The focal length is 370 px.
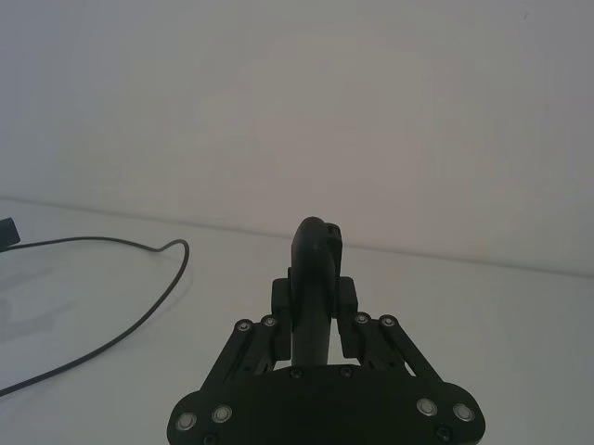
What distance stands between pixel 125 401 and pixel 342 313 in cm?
21.5

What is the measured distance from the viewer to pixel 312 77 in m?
0.43

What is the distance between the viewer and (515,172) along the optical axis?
417 millimetres

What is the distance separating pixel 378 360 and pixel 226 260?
1.064 feet

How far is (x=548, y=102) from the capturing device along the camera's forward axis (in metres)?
0.38

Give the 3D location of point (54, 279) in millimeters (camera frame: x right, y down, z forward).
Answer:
(-268, 63, 397)

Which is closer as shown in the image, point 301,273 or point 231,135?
point 301,273

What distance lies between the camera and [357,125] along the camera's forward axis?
438mm

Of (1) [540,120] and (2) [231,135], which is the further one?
(2) [231,135]

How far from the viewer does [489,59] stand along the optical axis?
37.1 cm

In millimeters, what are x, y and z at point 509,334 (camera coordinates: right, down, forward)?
(202, 108, 348)

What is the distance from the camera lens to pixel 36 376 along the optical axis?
0.944ft

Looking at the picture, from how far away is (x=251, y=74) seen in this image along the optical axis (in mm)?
444

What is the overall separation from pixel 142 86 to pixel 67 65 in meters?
0.12

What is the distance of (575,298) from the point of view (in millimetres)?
394

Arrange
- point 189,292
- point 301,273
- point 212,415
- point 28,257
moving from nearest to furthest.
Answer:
point 212,415, point 301,273, point 189,292, point 28,257

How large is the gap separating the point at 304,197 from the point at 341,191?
52 mm
